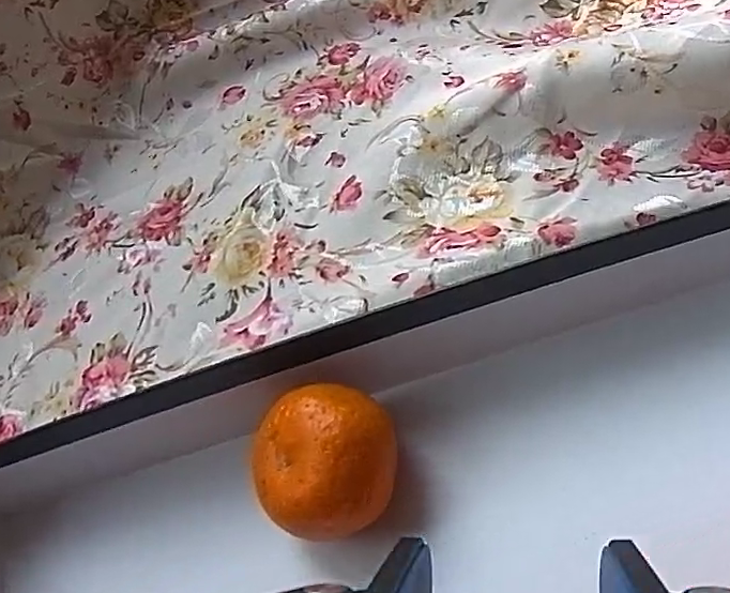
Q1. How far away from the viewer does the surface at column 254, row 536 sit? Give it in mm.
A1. About 233 mm from the camera.

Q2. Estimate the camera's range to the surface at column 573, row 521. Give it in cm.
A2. Roughly 20.8 cm.

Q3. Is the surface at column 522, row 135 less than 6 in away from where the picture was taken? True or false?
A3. False

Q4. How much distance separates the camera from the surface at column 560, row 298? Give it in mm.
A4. 222 mm from the camera.

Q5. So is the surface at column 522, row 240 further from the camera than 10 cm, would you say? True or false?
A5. True

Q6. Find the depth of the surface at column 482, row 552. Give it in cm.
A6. The surface at column 482, row 552 sits about 21.1 cm away.

